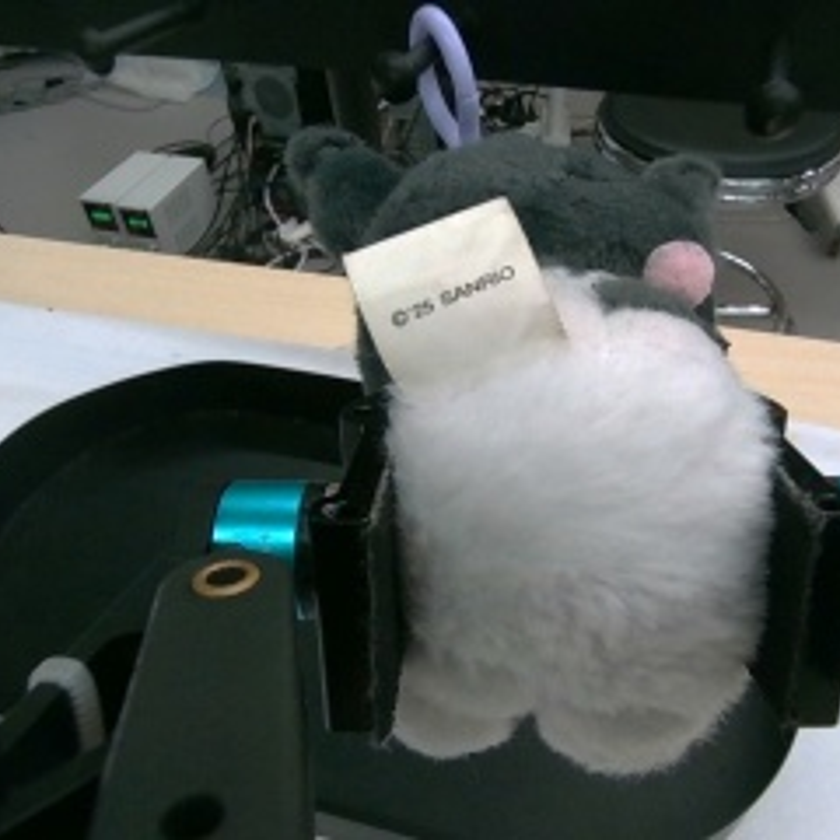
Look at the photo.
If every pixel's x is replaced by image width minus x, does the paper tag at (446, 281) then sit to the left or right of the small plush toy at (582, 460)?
right
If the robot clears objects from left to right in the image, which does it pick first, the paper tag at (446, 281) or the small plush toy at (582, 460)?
the paper tag
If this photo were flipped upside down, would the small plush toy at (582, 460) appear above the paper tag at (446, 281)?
yes
